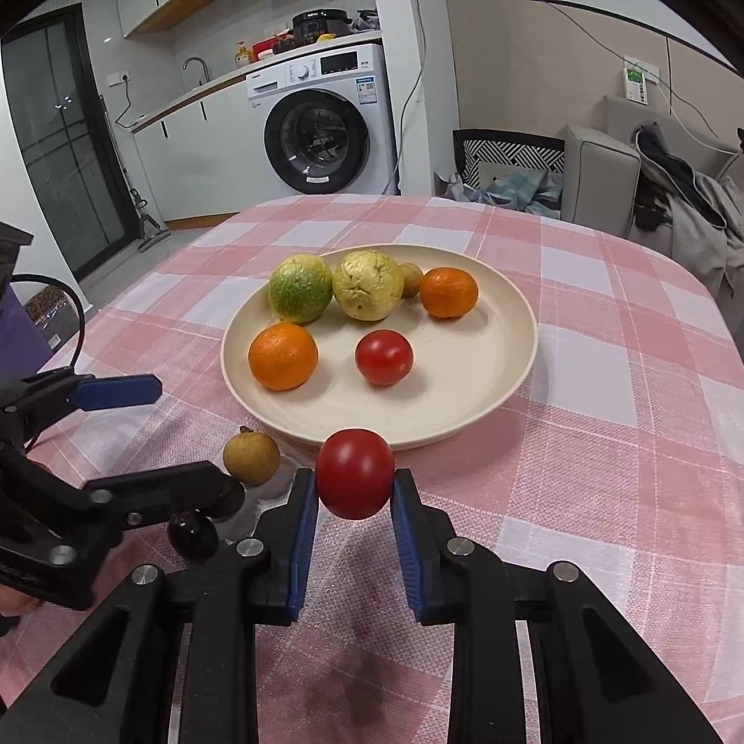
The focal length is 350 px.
Which would the camera see as farther away: the washing machine or the red tomato?
the washing machine

Determine the physical width of the red tomato. Measure in cm. Don't use digits.
three centimetres

